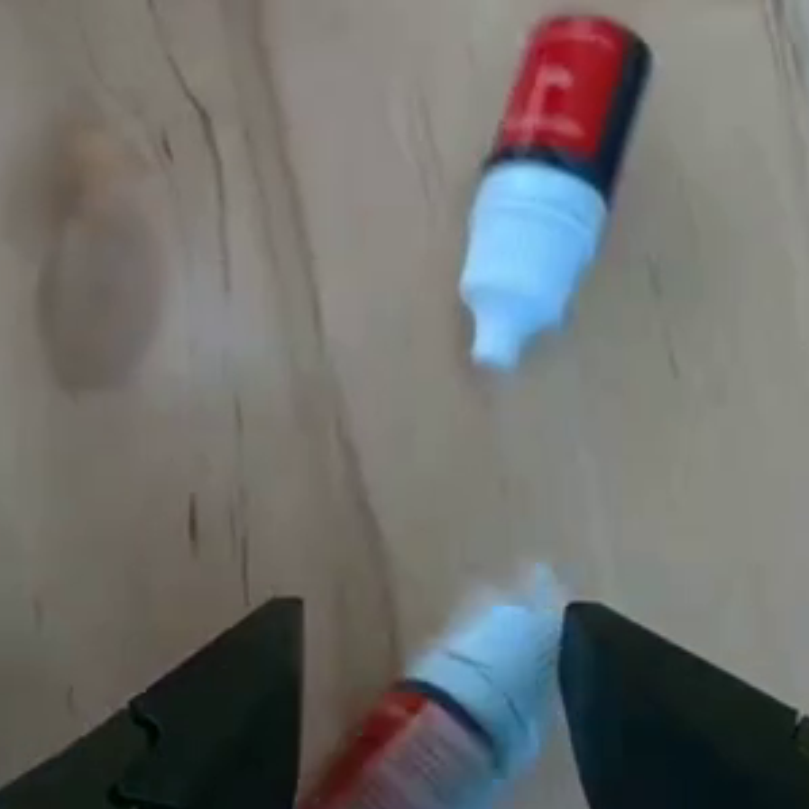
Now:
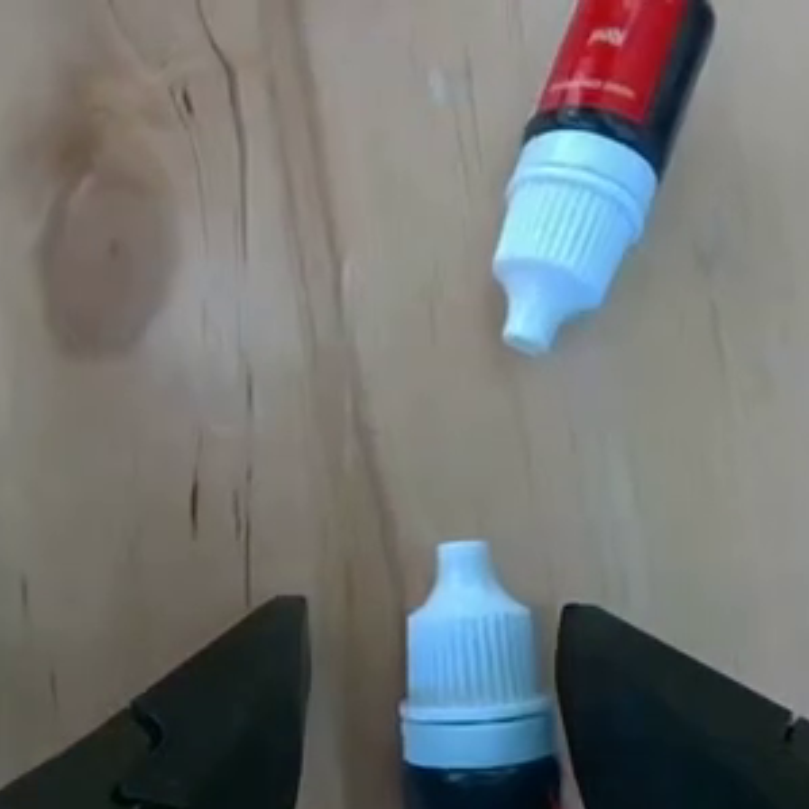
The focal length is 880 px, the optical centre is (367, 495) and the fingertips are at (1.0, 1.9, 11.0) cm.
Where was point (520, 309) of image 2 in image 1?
[488, 332]
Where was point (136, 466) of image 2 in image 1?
[135, 490]
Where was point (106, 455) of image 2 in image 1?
[108, 480]
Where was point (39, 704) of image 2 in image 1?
[56, 716]
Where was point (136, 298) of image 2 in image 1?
[128, 333]
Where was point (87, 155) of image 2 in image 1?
[77, 203]
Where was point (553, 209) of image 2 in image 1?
[514, 239]
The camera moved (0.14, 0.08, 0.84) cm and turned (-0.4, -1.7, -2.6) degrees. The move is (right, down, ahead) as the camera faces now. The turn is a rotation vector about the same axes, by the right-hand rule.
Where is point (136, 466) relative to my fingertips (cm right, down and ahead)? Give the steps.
Same point in image 1: (135, 490)
Lens distortion: small
With the camera's turn undone = (135, 490) rotated by (0.4, 1.7, 2.6) degrees = (163, 474)
Shift in x = 163 - 136 = 27 px
Pixels from centre = 163 - 367 = -204 px
Depth = (focal length * move right - pixels from centre * move ahead) / shift = (880 * 0.14 - (-204) * 0.84) / 27 = (123.2 - (-171.36)) / 27 = 294.56 / 27 = 10.9 cm
Right of the camera = (x - centre x) * depth / focal length = (136 - 367) * 10.9 / 880 = -2.9 cm
Down from the camera = (y - centre y) * depth / focal length = (466 - 495) * 10.9 / 880 = -0.4 cm
Offset = (right, down, depth) - fingertips = (-2.9, -0.4, 10.9) - (1.0, 1.9, 11.0) = (-3.9, -2.3, -0.1) cm
Between the fingers? no
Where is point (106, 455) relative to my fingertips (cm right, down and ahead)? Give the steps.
Same point in image 1: (108, 480)
Lens distortion: small
With the camera's turn undone = (108, 480) rotated by (0.4, 1.7, 2.6) degrees = (137, 463)
Shift in x = 137 - 106 = 31 px
Pixels from centre = 137 - 367 = -230 px
Depth = (focal length * move right - pixels from centre * move ahead) / shift = (880 * 0.14 - (-230) * 0.84) / 31 = (123.2 - (-193.2)) / 31 = 316.4 / 31 = 10.2 cm
Right of the camera = (x - centre x) * depth / focal length = (106 - 367) * 10.2 / 880 = -3.0 cm
Down from the camera = (y - centre y) * depth / focal length = (455 - 495) * 10.2 / 880 = -0.5 cm
Offset = (right, down, depth) - fingertips = (-3.0, -0.5, 10.2) - (1.0, 1.9, 11.0) = (-4.0, -2.4, -0.8) cm
Between the fingers? no
